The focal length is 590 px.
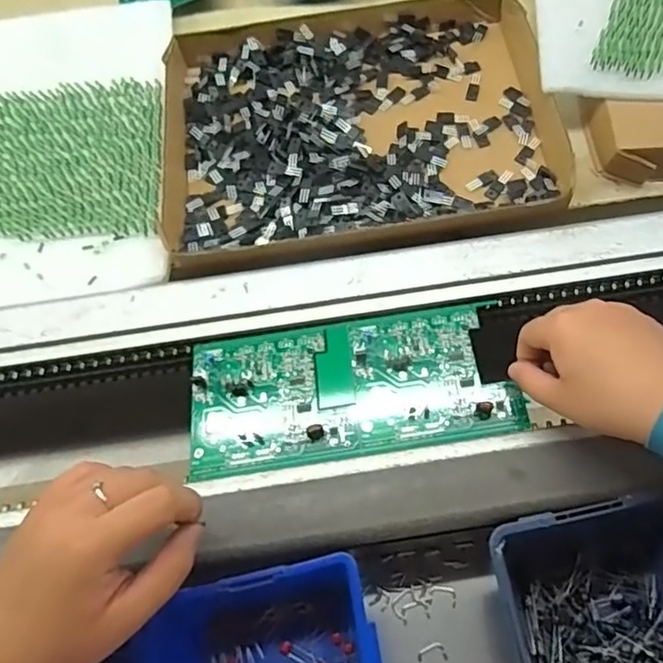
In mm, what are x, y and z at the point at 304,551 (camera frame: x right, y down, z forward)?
(-14, 126, 354)

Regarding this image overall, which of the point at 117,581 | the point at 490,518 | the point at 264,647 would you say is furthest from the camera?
the point at 264,647

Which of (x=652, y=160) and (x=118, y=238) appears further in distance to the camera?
(x=118, y=238)

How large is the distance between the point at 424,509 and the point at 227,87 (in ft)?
1.295

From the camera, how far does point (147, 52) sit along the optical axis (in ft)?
1.879

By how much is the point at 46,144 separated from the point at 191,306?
21.9cm

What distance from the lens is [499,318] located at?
40.7 cm

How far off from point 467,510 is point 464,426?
54mm

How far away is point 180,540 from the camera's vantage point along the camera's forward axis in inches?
12.14

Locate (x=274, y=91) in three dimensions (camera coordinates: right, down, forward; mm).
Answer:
(-49, -214, 515)

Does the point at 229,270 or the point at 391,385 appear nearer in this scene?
the point at 391,385

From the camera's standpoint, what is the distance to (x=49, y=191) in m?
0.499

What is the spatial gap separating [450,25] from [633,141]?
0.208 metres

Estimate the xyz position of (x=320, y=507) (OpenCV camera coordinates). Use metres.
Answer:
(-0.005, 0.104, 0.363)

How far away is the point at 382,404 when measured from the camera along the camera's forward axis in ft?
1.287

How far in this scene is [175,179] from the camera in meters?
0.476

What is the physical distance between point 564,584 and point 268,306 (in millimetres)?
266

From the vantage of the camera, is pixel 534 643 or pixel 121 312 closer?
pixel 534 643

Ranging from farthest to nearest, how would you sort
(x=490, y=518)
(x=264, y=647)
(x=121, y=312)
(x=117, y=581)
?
(x=121, y=312) > (x=264, y=647) > (x=490, y=518) > (x=117, y=581)

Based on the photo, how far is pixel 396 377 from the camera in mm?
400

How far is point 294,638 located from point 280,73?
1.455ft

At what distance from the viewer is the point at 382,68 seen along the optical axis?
510 mm

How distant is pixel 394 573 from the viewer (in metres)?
0.391
